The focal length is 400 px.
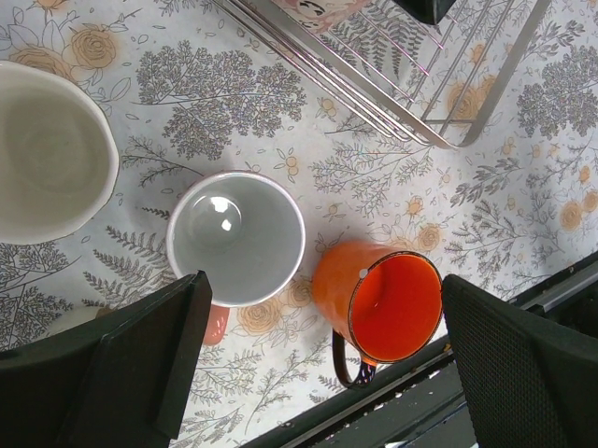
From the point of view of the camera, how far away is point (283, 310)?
0.37 meters

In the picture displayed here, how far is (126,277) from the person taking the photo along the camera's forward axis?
1.046 ft

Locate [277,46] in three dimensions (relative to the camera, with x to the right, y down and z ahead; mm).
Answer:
(-17, -148, 336)

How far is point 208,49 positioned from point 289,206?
0.514ft

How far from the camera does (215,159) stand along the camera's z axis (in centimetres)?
33.0

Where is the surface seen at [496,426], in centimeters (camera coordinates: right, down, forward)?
(5.0, 5.1, 9.6)

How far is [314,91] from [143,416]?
0.996ft

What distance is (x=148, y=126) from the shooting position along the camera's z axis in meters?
0.31

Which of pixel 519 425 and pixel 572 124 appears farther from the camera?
pixel 572 124

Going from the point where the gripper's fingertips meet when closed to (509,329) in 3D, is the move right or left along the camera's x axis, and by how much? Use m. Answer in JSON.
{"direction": "right", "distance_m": 0.039}

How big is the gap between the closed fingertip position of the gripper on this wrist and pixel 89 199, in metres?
0.14

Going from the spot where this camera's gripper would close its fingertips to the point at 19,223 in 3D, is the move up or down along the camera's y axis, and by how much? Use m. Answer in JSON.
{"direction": "up", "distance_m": 0.021}

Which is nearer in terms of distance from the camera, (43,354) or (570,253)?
(43,354)

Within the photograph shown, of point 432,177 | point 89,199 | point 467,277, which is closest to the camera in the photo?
point 89,199

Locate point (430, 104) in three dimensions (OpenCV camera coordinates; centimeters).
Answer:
(13.1, -11.9, 39.2)

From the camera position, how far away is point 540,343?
3.03 inches

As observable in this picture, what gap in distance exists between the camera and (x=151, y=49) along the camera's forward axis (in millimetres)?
306

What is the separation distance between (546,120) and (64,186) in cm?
48.9

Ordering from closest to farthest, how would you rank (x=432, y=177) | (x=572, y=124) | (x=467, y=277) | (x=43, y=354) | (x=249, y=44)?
(x=43, y=354), (x=249, y=44), (x=432, y=177), (x=467, y=277), (x=572, y=124)

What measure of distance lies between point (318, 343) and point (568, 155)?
38.0 centimetres

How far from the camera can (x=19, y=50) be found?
0.28m

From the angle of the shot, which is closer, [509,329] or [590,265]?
[509,329]

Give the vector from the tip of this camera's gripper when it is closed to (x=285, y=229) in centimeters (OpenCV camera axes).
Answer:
(-1.8, -1.7, 11.7)

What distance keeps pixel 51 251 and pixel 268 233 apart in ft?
0.52

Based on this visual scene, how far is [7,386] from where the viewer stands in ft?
0.20

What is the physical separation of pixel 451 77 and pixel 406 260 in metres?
0.20

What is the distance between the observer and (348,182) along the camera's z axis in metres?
0.37
